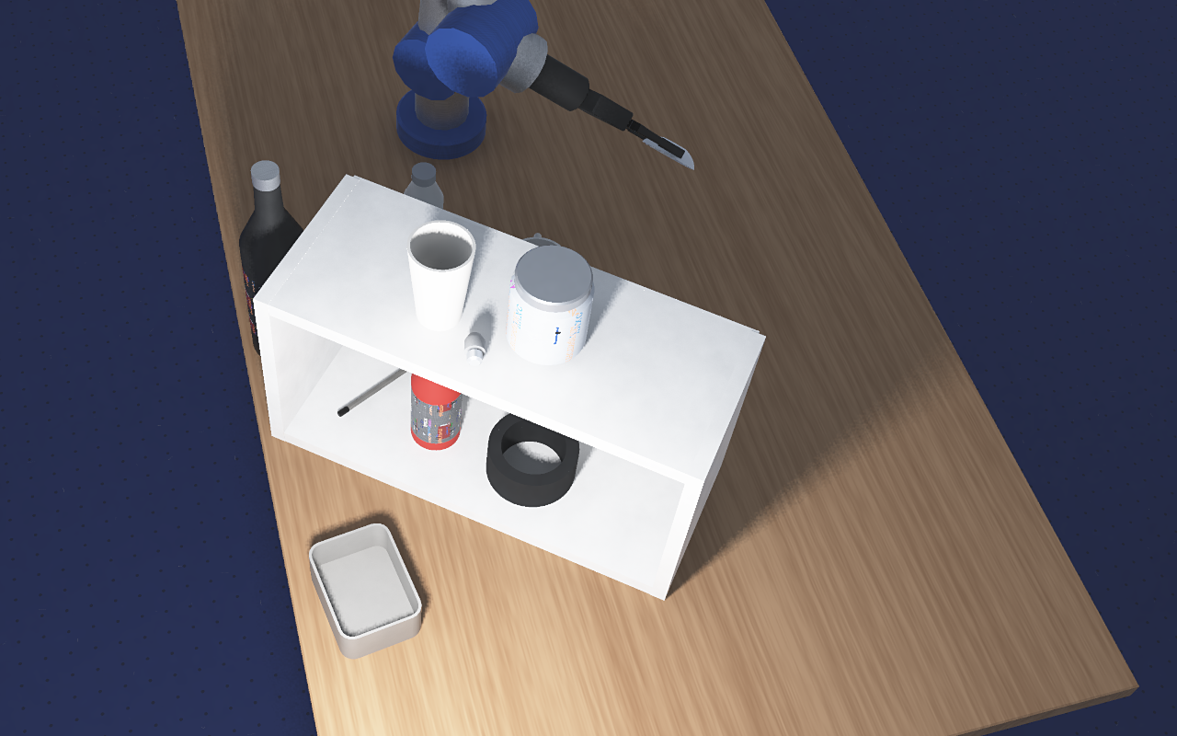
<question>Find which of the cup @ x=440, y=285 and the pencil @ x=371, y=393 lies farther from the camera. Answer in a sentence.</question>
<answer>The pencil sits farther back.</answer>
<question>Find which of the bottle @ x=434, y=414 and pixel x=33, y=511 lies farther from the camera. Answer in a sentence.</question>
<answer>Pixel x=33, y=511 sits farther back.</answer>
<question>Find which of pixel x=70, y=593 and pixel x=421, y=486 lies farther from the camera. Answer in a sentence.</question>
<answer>Pixel x=70, y=593 sits farther back.</answer>
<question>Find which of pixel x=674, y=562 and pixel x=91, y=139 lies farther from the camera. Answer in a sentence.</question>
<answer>Pixel x=91, y=139 sits farther back.</answer>
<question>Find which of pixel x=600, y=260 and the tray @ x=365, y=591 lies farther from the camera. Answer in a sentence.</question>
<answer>Pixel x=600, y=260 sits farther back.</answer>
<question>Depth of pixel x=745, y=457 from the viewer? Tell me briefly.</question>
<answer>170 centimeters.</answer>
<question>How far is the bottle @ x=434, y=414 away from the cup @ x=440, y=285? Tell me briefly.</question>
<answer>Approximately 25 centimeters.</answer>
